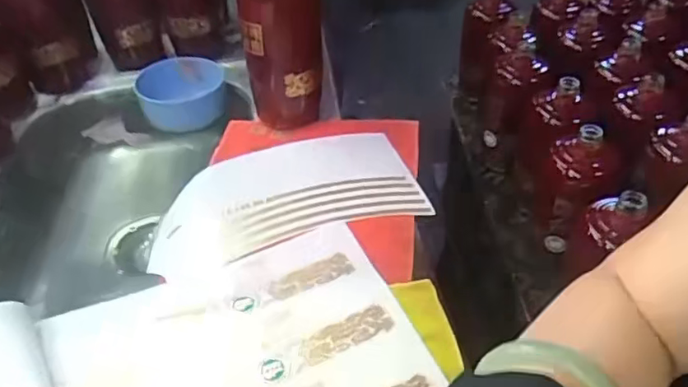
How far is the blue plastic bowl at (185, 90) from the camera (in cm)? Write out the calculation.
Edge pixels: (133, 89), (225, 89)
Real size ≈ 11.8 cm
Apparent size = 225 - 133 = 92 px
Focal length ≈ 570 px
Distance from the camera = focal length * real size / apparent size = 570 * 11.8 / 92 = 73.1 cm
